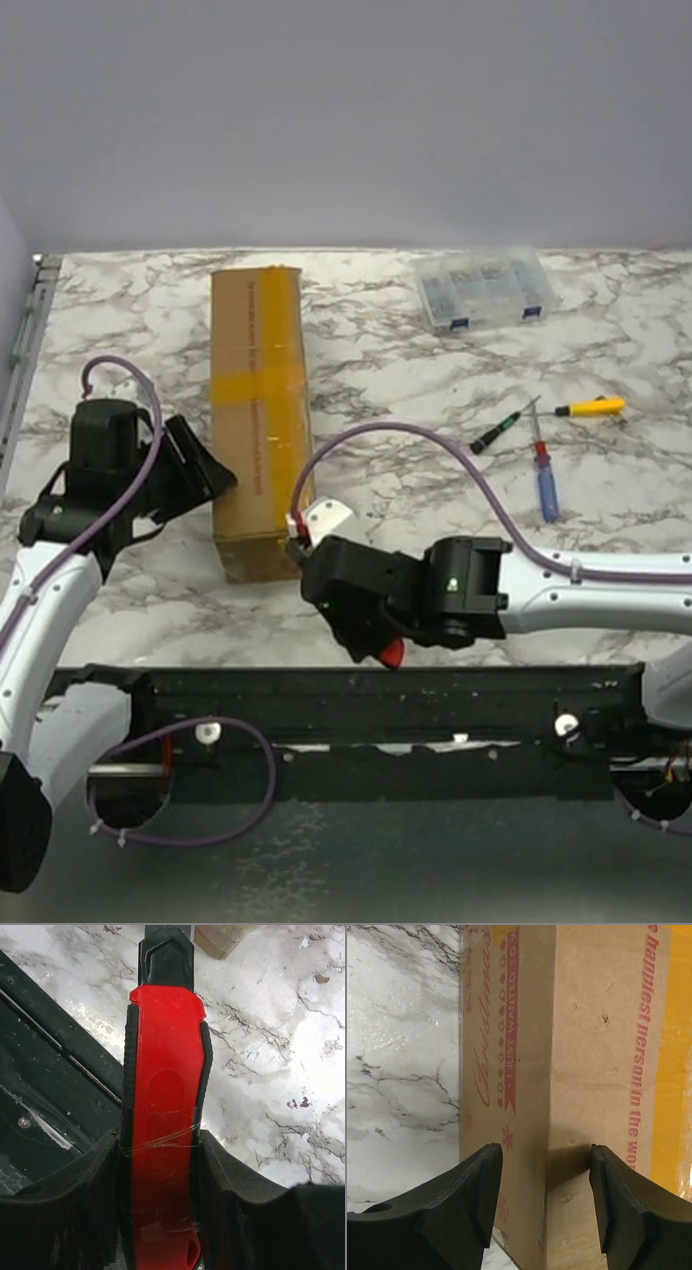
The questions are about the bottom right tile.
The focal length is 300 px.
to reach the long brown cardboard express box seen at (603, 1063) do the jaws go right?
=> yep
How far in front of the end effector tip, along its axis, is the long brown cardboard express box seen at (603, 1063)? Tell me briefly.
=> Something like 2.9 cm.
